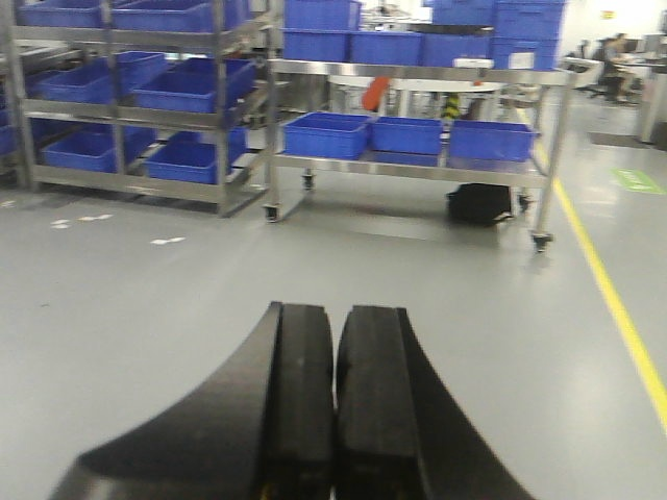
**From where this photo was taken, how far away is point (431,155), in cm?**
251.4 centimeters

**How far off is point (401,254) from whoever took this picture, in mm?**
2444 millimeters

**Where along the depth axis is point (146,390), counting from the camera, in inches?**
61.9 inches

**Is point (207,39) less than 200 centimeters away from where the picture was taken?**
No

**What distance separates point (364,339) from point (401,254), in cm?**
237.8 centimeters

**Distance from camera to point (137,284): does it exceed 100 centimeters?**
Yes

